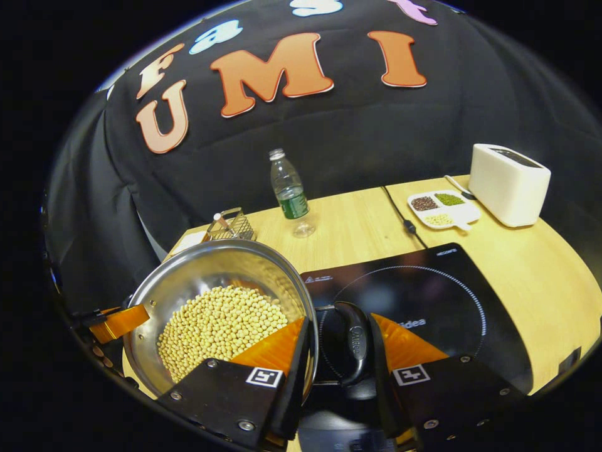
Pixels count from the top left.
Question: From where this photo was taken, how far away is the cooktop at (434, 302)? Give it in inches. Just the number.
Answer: 7.1

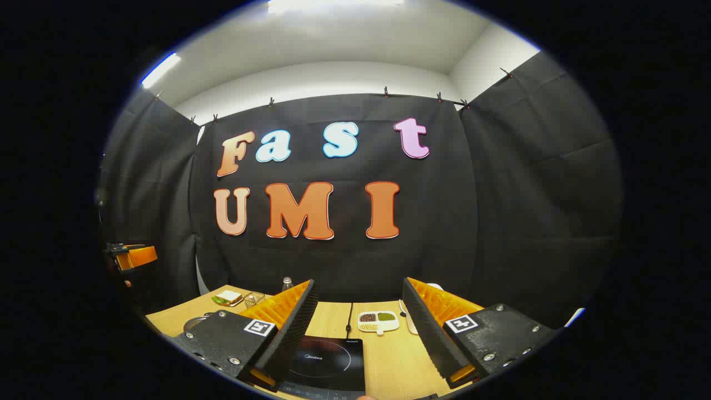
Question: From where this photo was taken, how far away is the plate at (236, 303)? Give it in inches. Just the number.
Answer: 21.9

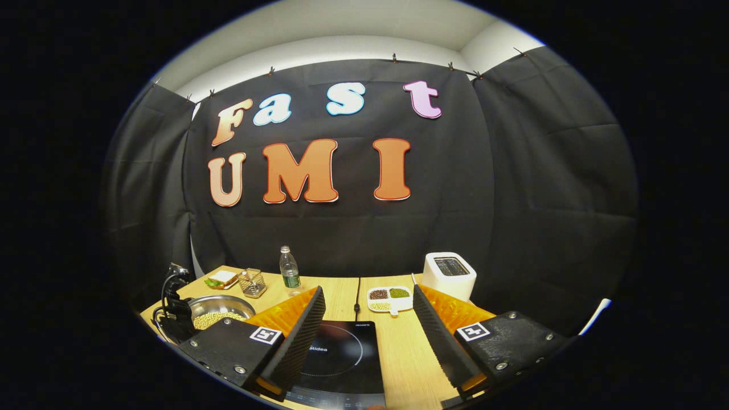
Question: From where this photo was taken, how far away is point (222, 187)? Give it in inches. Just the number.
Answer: 28.1

